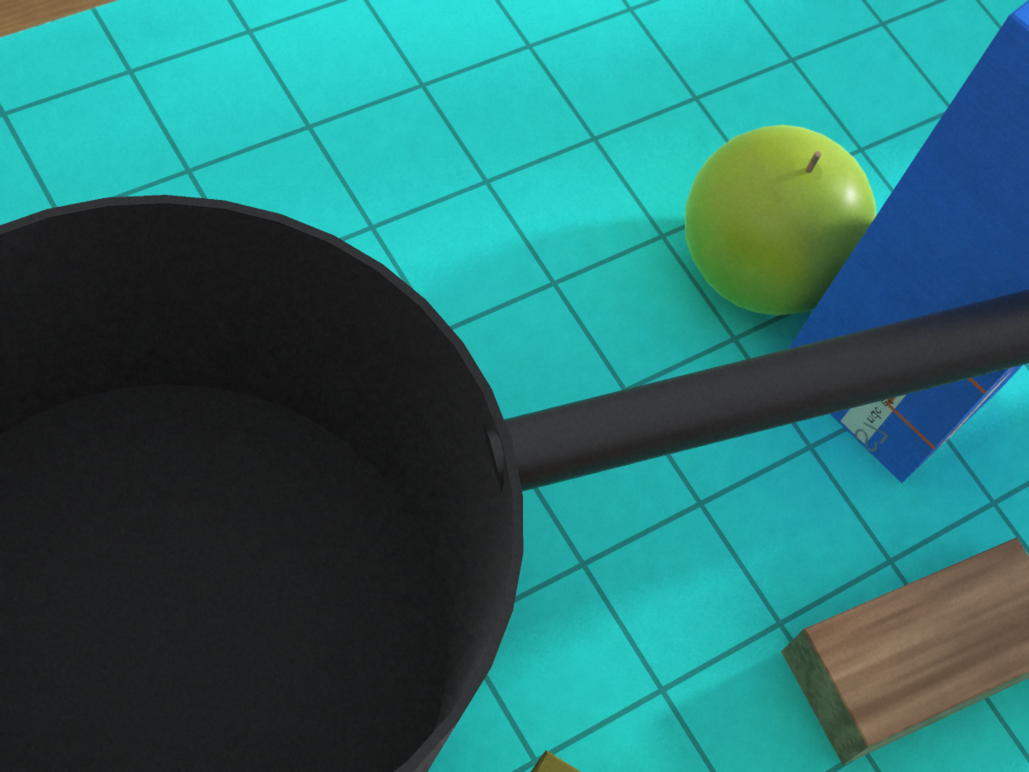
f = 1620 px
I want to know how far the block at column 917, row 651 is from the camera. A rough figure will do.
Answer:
roughly 56 cm
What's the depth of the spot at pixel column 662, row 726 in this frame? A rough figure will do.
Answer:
roughly 56 cm
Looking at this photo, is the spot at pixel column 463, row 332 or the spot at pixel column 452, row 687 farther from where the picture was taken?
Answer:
the spot at pixel column 463, row 332
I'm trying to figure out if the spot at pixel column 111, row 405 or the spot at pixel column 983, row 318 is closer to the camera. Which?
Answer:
the spot at pixel column 983, row 318
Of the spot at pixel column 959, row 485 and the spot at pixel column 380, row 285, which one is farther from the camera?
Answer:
the spot at pixel column 959, row 485
